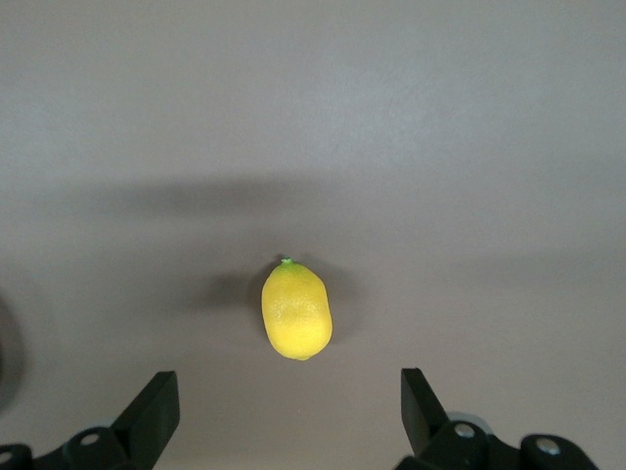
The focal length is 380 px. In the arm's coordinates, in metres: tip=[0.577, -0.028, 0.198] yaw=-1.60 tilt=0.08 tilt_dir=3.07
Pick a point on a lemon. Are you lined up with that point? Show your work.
Lemon: at (294, 299)
Going straight down, the gripper lands at: (302, 257)
Error right in the image ≈ -0.005 m
Error up in the image ≈ -0.022 m
Image right, in the arm's axes = (cos(yaw), sin(yaw)) = (cos(-1.60), sin(-1.60)) = (-0.029, -1.000)
Image up, in the arm's axes = (-sin(yaw), cos(yaw)) = (1.000, -0.029)
Move = error right × image right + error up × image up = -0.005 × (-0.029, -1.000) + (-0.022) × (1.000, -0.029) = (-0.022, 0.006) m
New position = tip + move = (0.577, -0.028) + (-0.022, 0.006) = (0.555, -0.022) m
Distance to move = √((-0.022)² + 0.006²) = 0.023 m
Lined up (within 0.02 m)? 0.023 ≥ 0.02, so no
